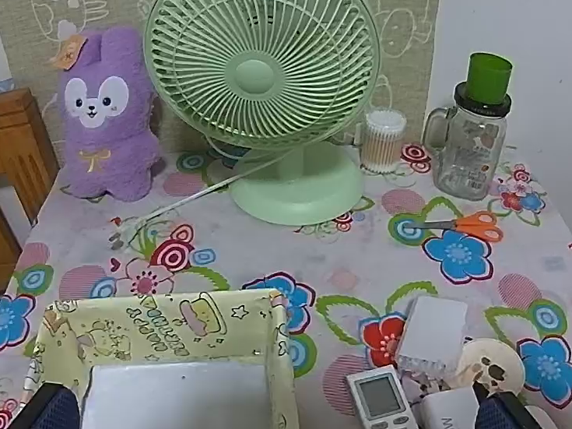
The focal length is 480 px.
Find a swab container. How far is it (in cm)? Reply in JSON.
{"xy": [383, 140], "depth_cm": 60.6}
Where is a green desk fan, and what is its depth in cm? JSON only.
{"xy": [262, 74], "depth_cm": 39.2}
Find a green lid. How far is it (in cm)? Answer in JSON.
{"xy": [489, 80], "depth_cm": 48.4}
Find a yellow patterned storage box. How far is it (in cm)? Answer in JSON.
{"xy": [161, 323], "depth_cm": 38.5}
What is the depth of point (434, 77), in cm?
62.6
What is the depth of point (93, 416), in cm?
39.1
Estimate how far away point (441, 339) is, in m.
0.41
